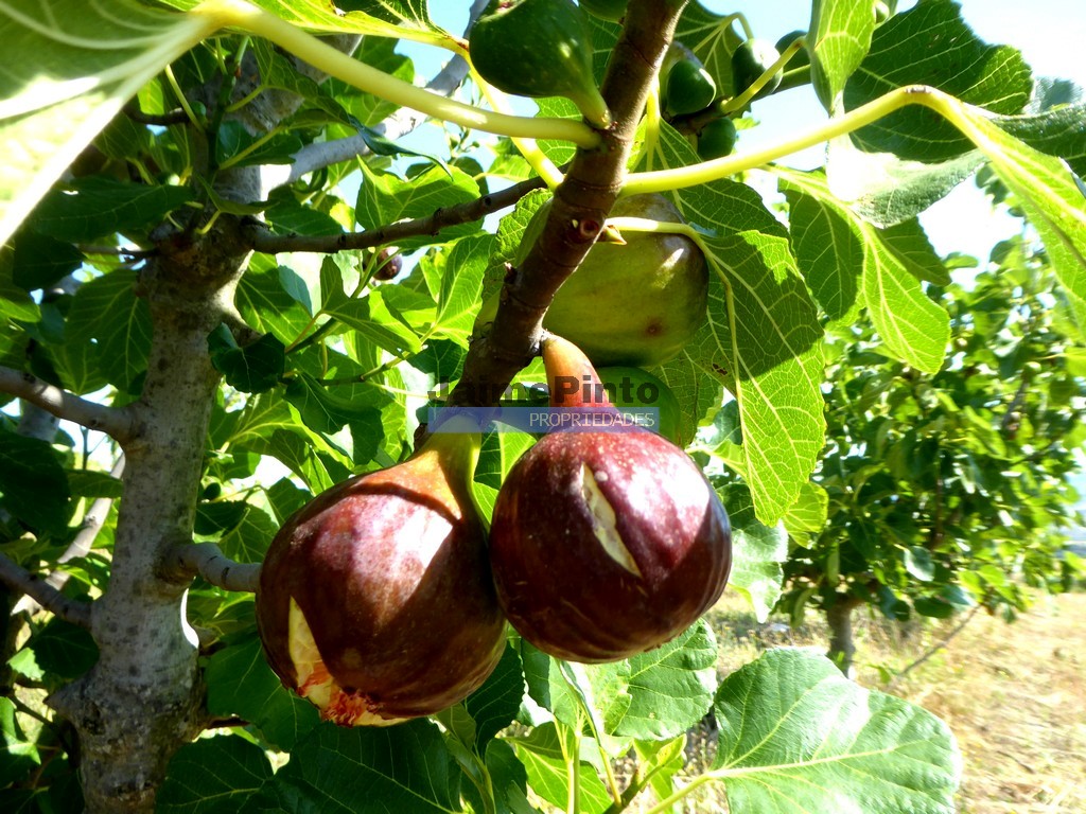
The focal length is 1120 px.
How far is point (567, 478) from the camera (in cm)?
21.8
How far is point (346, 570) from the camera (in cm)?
21.5
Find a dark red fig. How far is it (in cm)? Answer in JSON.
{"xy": [603, 535], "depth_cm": 21.4}
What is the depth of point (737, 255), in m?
0.287
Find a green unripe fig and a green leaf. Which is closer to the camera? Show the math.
Green unripe fig: at (627, 289), depth ~ 26.4 cm
Green leaf: at (765, 363), depth ~ 30.1 cm
Depths: 26.4 < 30.1
Closer to the camera: green unripe fig
